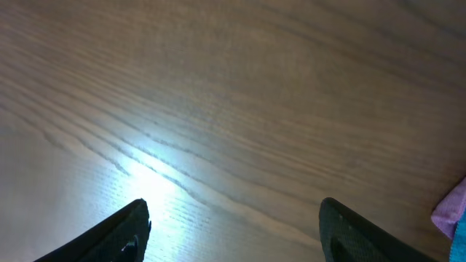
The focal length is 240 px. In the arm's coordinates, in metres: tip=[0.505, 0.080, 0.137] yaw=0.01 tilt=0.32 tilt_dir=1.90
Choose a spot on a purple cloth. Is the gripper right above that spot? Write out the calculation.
Purple cloth: at (448, 211)
Going straight down, the gripper lands at: (247, 146)
Error right in the picture ≈ 0.184 m
Error up in the picture ≈ -0.053 m
Picture right, in the arm's axes = (cos(yaw), sin(yaw)) = (cos(0.01), sin(0.01)) = (1.000, 0.010)
Picture up, in the arm's axes = (-sin(yaw), cos(yaw)) = (-0.010, 1.000)
Move = error right · picture right + error up · picture up = 0.184 · (1.000, 0.010) + (-0.053) · (-0.010, 1.000) = (0.185, -0.051) m
Target = tip + move = (0.505, 0.080) + (0.185, -0.051) = (0.690, 0.029) m
Distance to move = √(0.185² + (-0.051)²) = 0.192 m
Lined up (within 0.02 m)? 0.192 ≥ 0.02, so no
